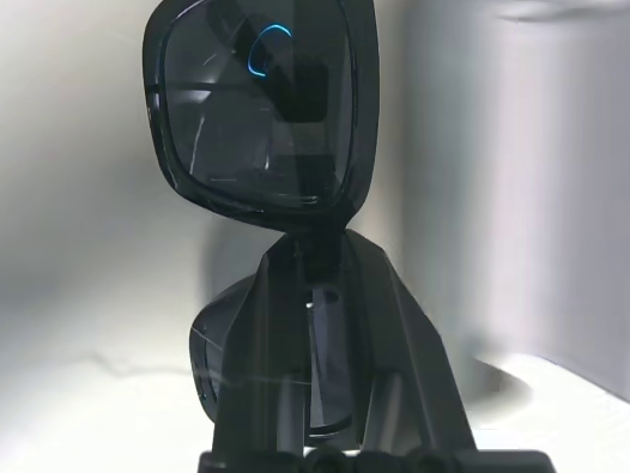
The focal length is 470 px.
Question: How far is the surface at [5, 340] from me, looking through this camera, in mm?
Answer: 132

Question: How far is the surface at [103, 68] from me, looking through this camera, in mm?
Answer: 128

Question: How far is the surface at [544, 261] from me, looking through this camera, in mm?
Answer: 224

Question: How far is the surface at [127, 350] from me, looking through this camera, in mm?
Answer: 148

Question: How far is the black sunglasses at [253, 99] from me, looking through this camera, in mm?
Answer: 110

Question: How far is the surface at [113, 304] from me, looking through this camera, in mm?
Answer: 143

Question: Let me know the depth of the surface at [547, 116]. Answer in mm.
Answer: 206

